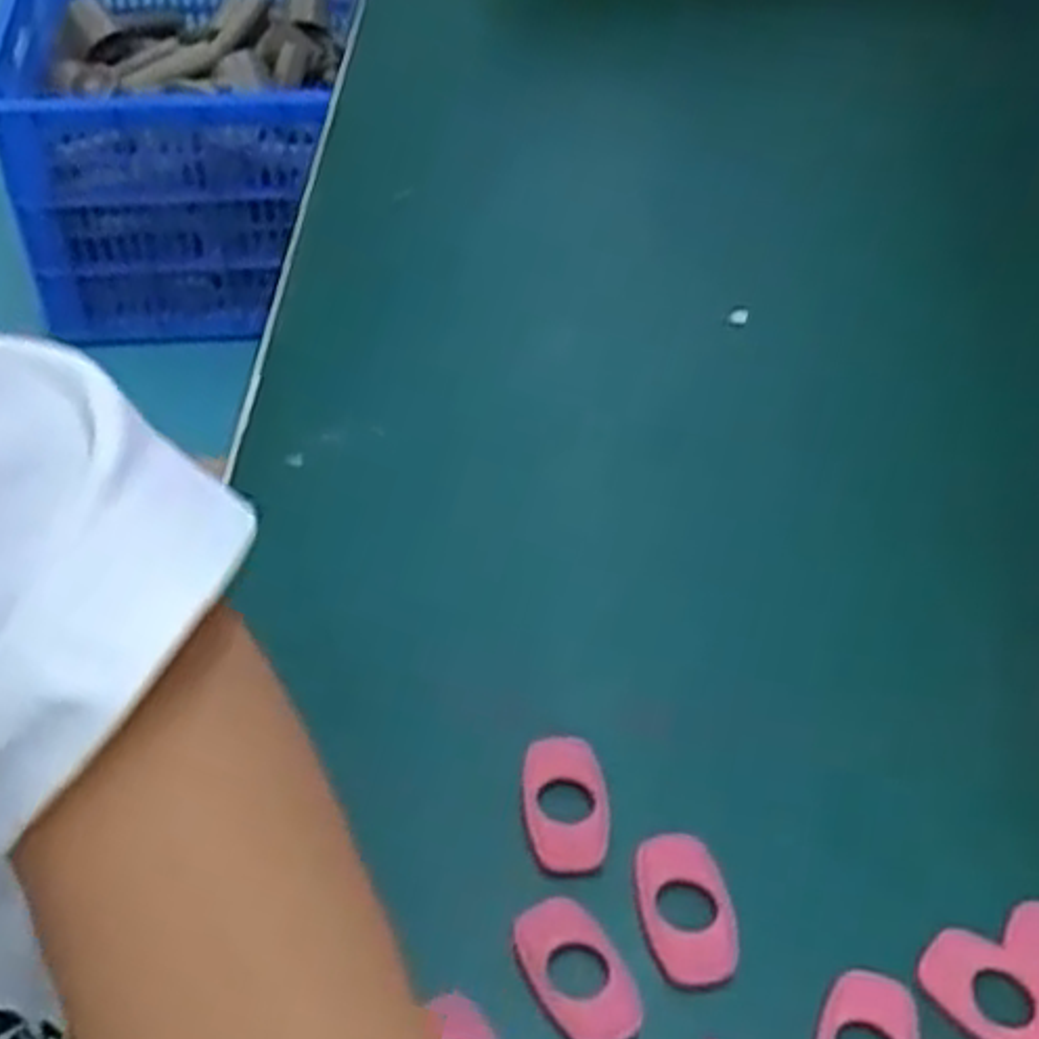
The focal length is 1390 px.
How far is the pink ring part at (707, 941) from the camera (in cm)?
30.2
